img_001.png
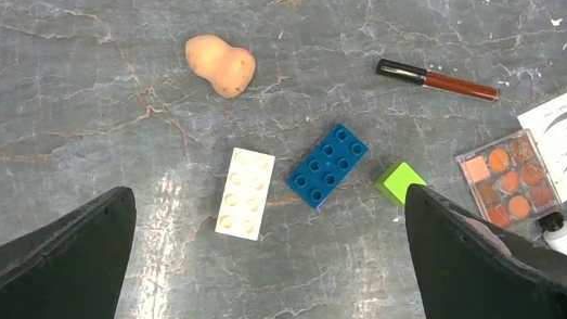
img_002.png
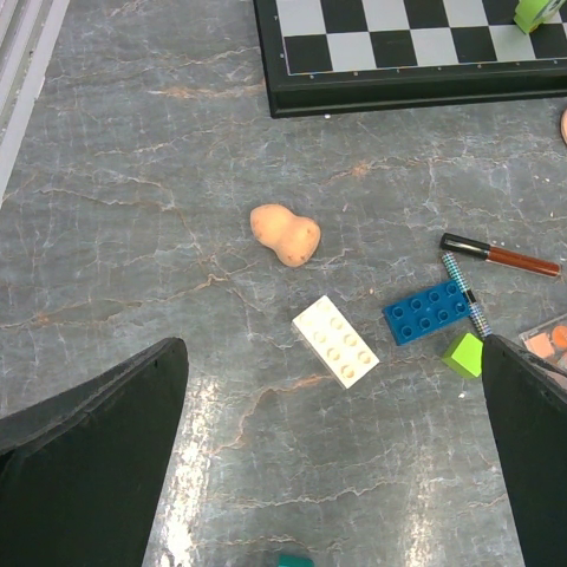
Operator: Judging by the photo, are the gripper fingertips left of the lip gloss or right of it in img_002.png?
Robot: left
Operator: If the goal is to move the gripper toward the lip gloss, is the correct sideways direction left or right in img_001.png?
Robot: right
